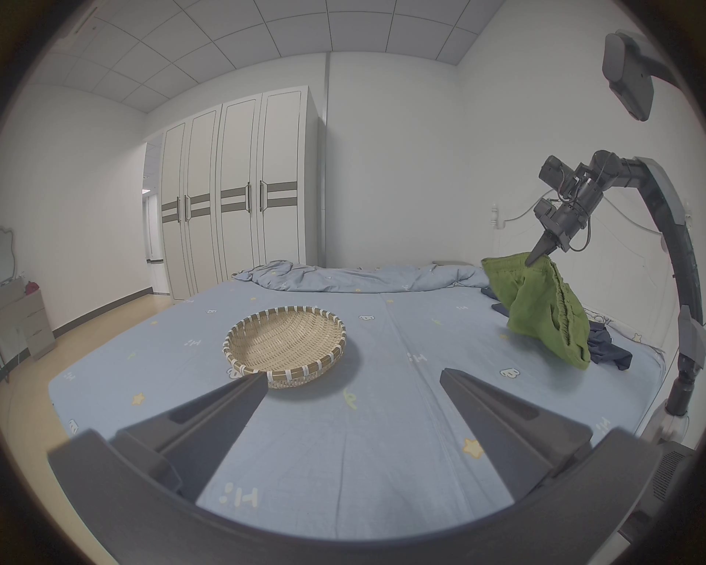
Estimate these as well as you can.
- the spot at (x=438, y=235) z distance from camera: 186.9 cm
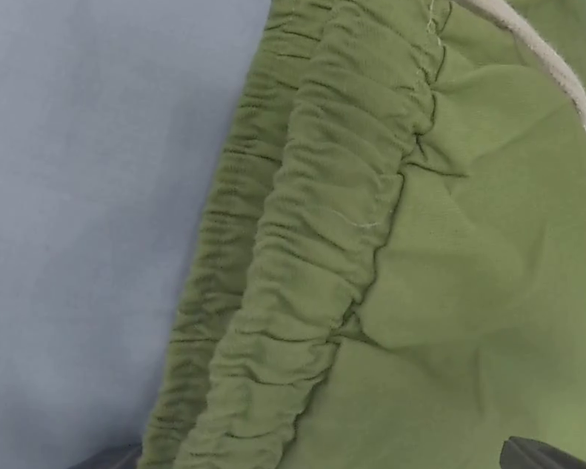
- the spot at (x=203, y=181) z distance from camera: 9.0 cm
